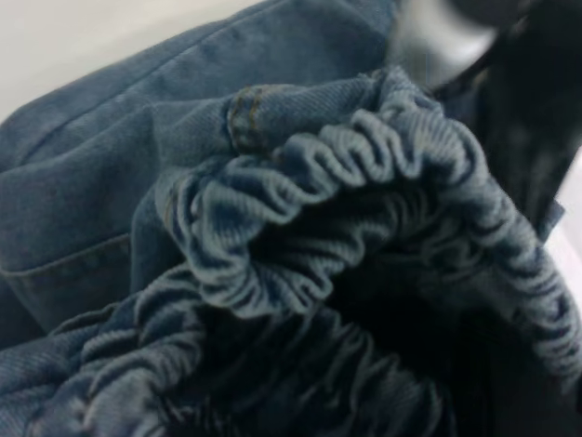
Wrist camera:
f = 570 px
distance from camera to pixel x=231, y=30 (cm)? Around 29.4 centimeters
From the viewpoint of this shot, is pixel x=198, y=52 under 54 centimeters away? Yep
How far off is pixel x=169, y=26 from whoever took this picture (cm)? Around 29.1 centimeters
